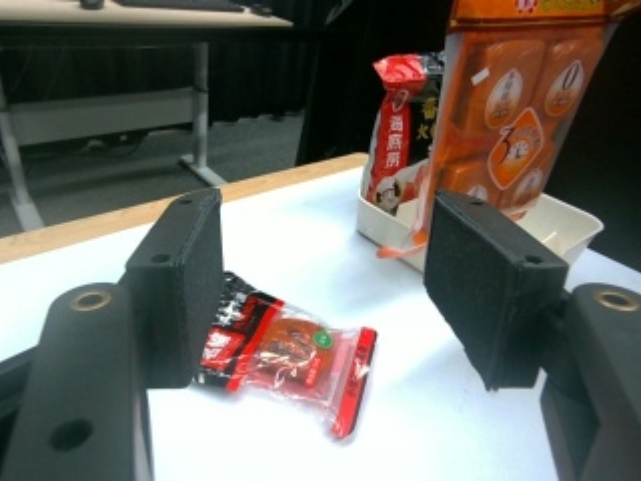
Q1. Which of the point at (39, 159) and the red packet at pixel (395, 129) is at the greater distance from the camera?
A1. The point at (39, 159) lies farther out.

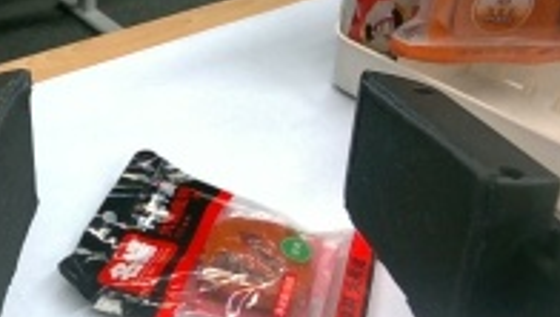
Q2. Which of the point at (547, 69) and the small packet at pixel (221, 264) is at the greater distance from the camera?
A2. The point at (547, 69) lies farther out.

